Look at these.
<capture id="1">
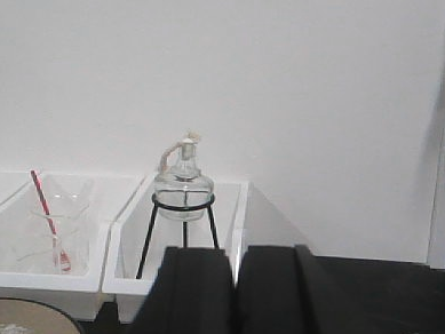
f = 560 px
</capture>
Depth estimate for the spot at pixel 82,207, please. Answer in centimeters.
About 81.5 centimeters

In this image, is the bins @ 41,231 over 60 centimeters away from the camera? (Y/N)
Y

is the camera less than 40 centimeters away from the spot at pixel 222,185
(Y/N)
N

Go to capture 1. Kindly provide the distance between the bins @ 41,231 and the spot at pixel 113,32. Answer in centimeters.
About 29.1 centimeters

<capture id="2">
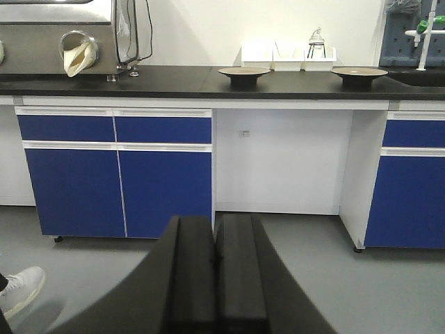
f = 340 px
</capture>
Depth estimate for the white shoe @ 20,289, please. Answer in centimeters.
About 124.9 centimeters

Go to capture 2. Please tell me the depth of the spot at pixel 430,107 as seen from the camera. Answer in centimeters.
About 127.5 centimeters

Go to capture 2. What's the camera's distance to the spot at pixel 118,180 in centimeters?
About 146.6 centimeters

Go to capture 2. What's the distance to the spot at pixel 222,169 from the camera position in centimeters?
About 180.6 centimeters

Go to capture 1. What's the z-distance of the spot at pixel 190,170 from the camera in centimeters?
About 71.3 centimeters

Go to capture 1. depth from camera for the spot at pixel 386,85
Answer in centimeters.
About 78.0 centimeters

